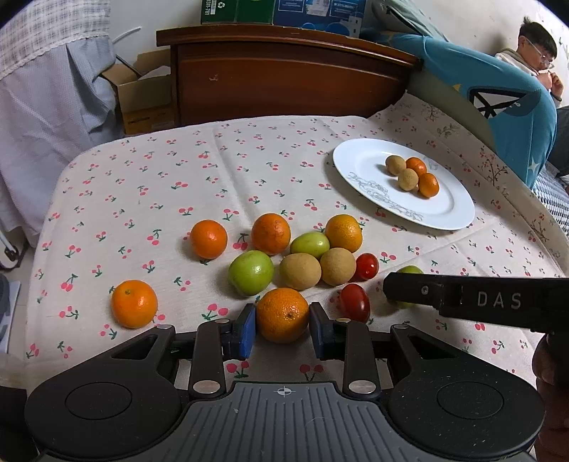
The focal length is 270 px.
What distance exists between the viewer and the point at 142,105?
462 millimetres

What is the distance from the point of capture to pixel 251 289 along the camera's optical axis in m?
0.17

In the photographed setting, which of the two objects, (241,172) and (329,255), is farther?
(241,172)

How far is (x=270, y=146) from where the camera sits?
0.34 meters

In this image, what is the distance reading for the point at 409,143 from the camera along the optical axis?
1.373ft

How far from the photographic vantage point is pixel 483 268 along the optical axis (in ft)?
0.75

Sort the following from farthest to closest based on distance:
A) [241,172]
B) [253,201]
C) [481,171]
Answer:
[481,171]
[241,172]
[253,201]

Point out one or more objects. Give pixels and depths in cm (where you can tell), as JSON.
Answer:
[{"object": "white plate", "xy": [444, 210], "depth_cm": 28.7}, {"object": "person", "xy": [536, 53]}, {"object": "cardboard box", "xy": [142, 95], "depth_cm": 44.4}, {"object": "cherry-print cloth", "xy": [177, 177], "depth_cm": 27.2}, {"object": "wooden headboard", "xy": [284, 82], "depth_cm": 40.4}, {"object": "orange", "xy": [282, 314], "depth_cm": 13.6}]

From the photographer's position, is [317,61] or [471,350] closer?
[471,350]

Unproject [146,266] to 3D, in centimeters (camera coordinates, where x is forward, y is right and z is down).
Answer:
(18.9, -10.9, 1.6)

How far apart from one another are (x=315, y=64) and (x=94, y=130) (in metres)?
0.48

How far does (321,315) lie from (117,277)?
0.16 metres

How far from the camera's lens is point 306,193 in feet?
0.91

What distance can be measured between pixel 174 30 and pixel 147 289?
1.271 ft

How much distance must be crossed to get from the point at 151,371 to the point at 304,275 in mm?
130

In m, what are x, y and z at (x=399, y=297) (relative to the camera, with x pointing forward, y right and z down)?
(0.160, 0.074, 0.034)

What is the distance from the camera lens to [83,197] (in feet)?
0.76

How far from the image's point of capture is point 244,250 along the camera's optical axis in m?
0.21
